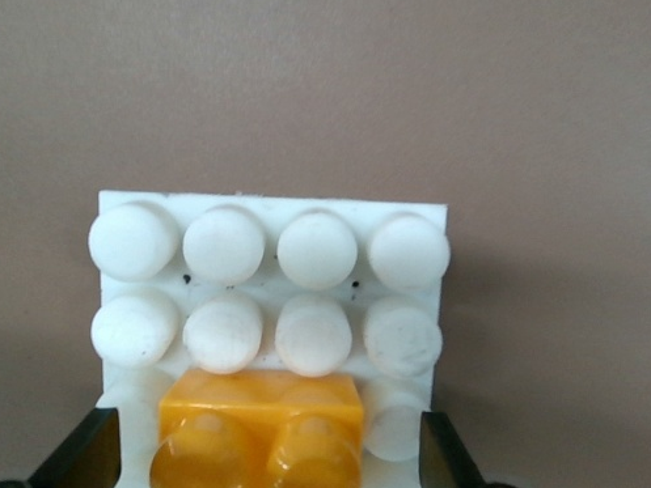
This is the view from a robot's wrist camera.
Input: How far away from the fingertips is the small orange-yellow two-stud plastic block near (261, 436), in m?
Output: Something like 0.009 m.
